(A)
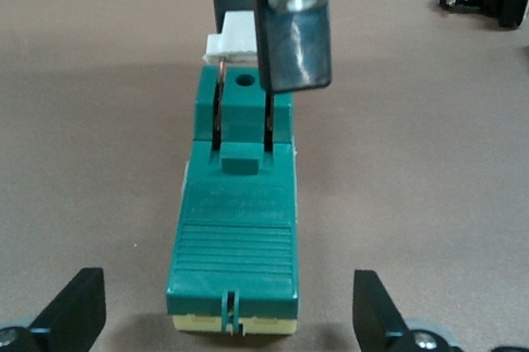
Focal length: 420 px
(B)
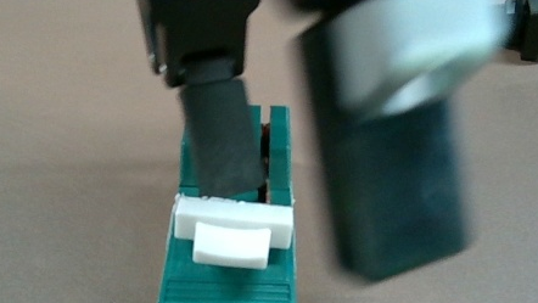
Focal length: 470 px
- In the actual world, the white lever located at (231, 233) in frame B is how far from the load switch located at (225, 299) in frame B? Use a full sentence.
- The actual distance between the white lever located at (231, 233) in frame B and the load switch located at (225, 299) in frame B is close to 0.020 meters.
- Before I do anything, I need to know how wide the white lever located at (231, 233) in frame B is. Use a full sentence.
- A gripper closing on the white lever located at (231, 233) in frame B needs an opening of about 0.011 meters.
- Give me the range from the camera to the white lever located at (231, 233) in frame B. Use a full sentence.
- The white lever located at (231, 233) in frame B sits 0.144 meters from the camera.
